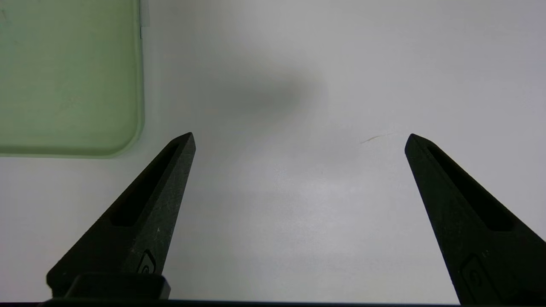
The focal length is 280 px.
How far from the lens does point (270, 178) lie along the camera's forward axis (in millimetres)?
250

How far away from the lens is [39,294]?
0.258 meters

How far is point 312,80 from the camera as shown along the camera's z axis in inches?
9.38

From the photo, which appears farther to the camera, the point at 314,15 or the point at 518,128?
the point at 518,128

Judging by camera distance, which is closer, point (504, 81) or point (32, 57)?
point (32, 57)

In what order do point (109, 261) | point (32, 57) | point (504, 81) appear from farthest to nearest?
point (504, 81) → point (32, 57) → point (109, 261)

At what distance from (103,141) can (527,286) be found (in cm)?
27.3

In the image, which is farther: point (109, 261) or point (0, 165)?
point (0, 165)

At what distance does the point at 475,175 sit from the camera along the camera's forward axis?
0.844ft

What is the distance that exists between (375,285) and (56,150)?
31.8 centimetres

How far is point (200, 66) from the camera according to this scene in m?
0.233

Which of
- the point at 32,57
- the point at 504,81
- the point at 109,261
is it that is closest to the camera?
the point at 109,261

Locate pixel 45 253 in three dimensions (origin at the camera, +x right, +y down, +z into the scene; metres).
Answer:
(-0.211, 0.091, 0.252)

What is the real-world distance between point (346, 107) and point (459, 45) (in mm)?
112

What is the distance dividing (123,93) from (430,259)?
1.054 feet

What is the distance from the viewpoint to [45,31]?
222mm

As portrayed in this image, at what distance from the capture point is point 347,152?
0.249 meters

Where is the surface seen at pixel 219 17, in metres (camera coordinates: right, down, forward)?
(-0.046, -0.114, 0.227)

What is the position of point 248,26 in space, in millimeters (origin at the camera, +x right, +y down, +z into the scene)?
(-22, -107, 230)

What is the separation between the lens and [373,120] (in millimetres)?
245

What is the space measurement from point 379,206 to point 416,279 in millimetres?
88

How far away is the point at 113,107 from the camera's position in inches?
9.20

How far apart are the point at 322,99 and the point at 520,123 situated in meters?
0.184
